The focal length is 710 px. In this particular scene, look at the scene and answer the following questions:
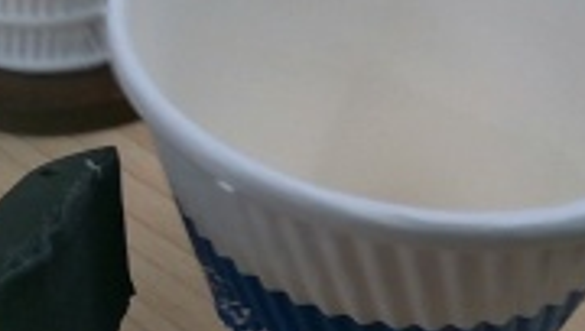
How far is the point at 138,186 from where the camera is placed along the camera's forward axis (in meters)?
0.18

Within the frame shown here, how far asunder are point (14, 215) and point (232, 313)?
1.49 inches

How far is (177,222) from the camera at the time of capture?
0.18m

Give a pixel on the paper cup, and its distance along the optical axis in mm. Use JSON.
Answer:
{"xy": [420, 160], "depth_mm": 144}

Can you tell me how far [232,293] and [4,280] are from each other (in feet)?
0.12

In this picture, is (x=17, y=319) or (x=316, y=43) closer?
(x=17, y=319)

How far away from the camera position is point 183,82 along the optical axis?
0.347 ft

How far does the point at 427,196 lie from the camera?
147 mm

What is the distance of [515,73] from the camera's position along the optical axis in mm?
124

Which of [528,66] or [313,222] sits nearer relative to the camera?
[313,222]

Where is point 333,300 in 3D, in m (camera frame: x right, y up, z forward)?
(0.005, -0.015, 0.081)

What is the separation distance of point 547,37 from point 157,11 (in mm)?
65

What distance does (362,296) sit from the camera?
78 mm

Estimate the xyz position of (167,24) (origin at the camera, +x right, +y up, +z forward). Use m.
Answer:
(-0.017, 0.020, 0.099)

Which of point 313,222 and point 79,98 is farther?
point 79,98

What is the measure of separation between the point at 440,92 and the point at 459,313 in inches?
2.52

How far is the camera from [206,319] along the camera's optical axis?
0.16 meters

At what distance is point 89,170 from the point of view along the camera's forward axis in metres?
0.09
